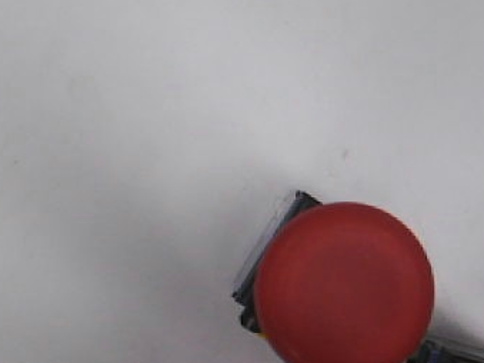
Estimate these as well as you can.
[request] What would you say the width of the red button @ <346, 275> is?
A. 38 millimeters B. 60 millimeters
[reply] A. 38 millimeters
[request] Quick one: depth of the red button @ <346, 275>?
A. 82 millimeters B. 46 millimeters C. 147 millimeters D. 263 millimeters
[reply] C. 147 millimeters
